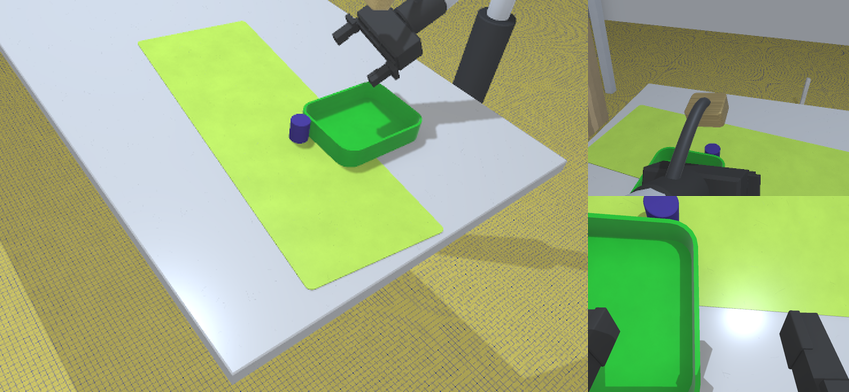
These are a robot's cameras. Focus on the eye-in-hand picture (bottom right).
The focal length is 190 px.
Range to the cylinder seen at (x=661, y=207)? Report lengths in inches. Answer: It's about 7.2 in away.
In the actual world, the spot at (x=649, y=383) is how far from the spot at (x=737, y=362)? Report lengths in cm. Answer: Just about 8.9 cm.
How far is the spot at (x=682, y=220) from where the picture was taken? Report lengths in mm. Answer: It's about 226 mm away.
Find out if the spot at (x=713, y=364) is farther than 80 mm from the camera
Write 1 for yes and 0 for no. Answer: 1
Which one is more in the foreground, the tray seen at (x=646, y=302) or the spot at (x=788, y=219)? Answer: The tray seen at (x=646, y=302) is closer to the camera.
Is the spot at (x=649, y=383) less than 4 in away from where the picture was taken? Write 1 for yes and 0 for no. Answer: 0
